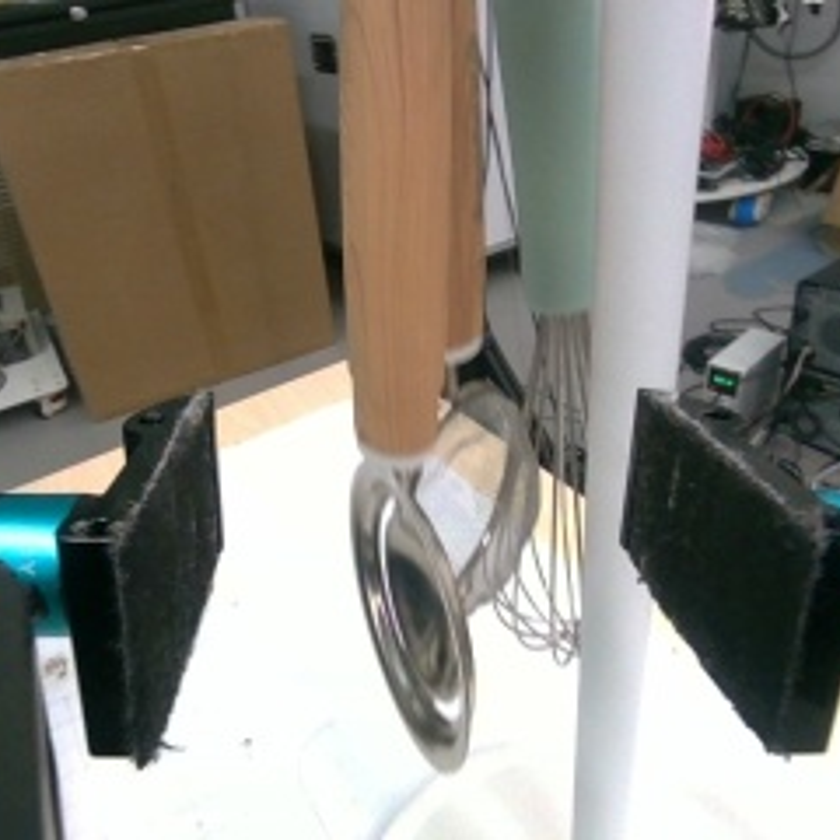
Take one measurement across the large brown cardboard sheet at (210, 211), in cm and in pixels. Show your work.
Actual span ≈ 72.4 cm
Endpoints: (28, 244), (310, 193)
Apparent span = sqrt((310 - 28)^2 + (244 - 193)^2) = 287 px
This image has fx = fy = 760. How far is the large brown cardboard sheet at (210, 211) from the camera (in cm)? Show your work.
Distance from the camera = focal length * actual span / apparent span = 760 * 72.4 / 287 = 191.7 cm
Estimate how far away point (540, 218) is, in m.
0.199
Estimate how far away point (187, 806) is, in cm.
41.6
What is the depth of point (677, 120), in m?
0.141
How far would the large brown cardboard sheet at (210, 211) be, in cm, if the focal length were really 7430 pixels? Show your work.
Distance from the camera = focal length * actual span / apparent span = 7430 * 72.4 / 287 = 1874.3 cm
